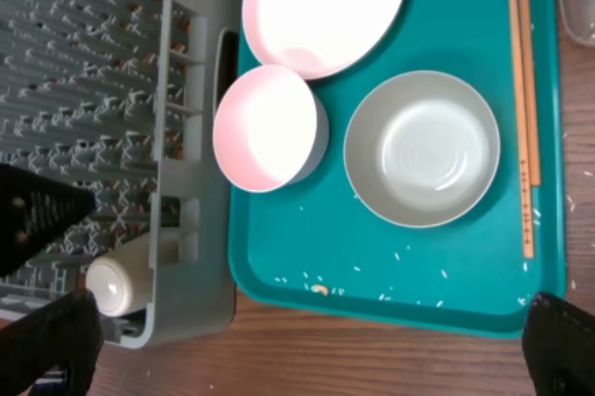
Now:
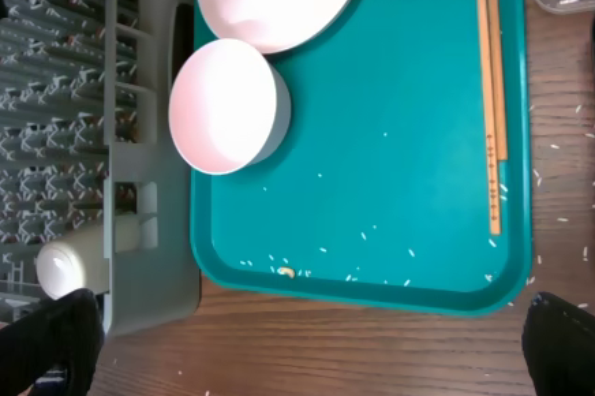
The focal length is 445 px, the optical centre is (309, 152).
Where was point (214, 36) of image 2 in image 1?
[258, 62]
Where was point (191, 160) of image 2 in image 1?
[233, 178]
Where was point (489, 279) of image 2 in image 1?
[522, 302]
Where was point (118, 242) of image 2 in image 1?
[161, 254]
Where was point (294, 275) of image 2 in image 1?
[327, 292]
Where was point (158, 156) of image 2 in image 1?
[202, 173]
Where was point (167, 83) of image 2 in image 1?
[212, 106]
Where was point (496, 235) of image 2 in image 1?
[529, 258]
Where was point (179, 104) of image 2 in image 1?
[223, 125]
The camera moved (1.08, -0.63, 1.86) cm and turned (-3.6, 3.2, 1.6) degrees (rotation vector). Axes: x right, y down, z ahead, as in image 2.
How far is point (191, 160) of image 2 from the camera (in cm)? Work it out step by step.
Same point in image 1: (233, 178)
Lens distortion: small
With the camera's turn undone = (233, 178) rotated by (3.6, -3.2, -1.6) degrees = (208, 153)
Parallax in x = 208 − 191 = 17 px
Pixels from centre = 208 − 309 = -101 px
Depth = (focal length × move right − pixels from centre × move ahead) / parallax = (445 × 1.08 − (-101) × 1.86) / 17 = (480.6 − (-187.86)) / 17 = 668.46 / 17 = 39.3 cm
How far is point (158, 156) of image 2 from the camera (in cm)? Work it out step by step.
Same point in image 1: (202, 173)
Lens distortion: small
With the camera's turn undone = (202, 173) rotated by (3.6, -3.2, -1.6) degrees = (176, 148)
Parallax in x = 176 − 158 = 18 px
Pixels from centre = 176 − 309 = -133 px
Depth = (focal length × move right − pixels from centre × move ahead) / parallax = (445 × 1.08 − (-133) × 1.86) / 18 = (480.6 − (-247.38)) / 18 = 727.98 / 18 = 40.4 cm
